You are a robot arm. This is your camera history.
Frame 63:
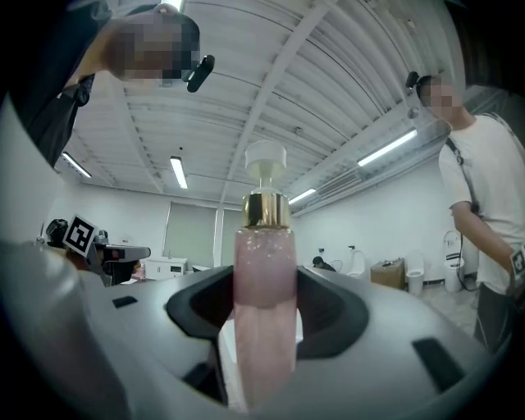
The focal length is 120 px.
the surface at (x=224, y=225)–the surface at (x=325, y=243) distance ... 3.6 m
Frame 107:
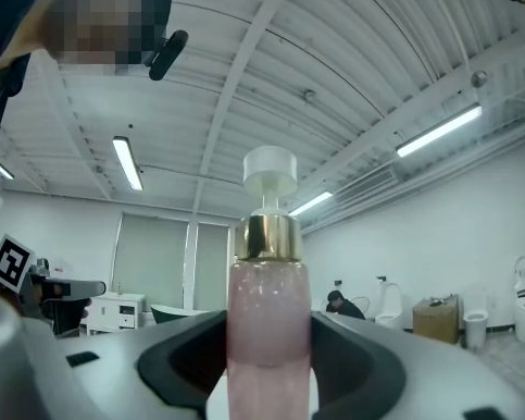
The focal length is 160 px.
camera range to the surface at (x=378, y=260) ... 2.8 m
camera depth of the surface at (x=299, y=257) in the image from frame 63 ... 4.9 m
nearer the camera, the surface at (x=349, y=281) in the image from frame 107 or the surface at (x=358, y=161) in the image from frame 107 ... The surface at (x=358, y=161) in the image from frame 107
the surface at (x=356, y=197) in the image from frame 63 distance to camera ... 3.1 m
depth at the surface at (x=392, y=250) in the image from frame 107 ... 2.6 m
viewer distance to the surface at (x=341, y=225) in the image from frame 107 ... 3.9 m
